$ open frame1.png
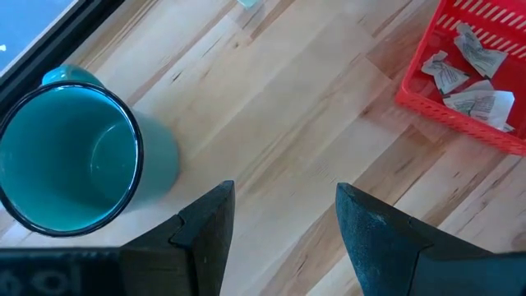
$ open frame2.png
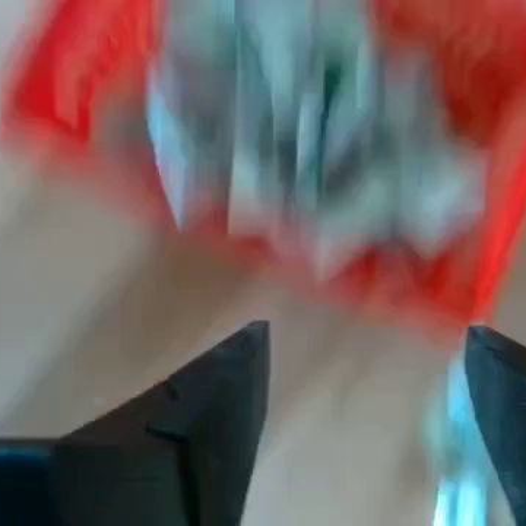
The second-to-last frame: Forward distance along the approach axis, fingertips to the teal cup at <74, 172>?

around 0.13 m

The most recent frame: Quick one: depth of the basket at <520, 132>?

around 0.17 m

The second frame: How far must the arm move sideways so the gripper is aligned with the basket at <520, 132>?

right 0.06 m

